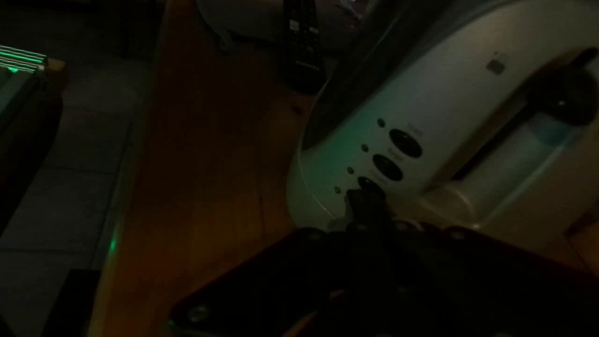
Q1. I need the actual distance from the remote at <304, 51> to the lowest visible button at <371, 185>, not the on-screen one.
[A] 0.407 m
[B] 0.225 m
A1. B

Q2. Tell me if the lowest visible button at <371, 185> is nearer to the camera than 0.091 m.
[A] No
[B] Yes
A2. A

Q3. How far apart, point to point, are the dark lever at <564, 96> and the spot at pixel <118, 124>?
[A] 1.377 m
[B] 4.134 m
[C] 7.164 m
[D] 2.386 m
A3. A

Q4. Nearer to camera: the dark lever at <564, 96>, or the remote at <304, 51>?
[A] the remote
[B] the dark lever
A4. B

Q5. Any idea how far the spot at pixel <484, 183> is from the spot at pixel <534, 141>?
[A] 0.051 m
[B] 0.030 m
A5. B

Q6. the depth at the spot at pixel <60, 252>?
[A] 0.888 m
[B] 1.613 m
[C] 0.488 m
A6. A

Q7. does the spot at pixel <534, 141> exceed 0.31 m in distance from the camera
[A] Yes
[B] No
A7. B

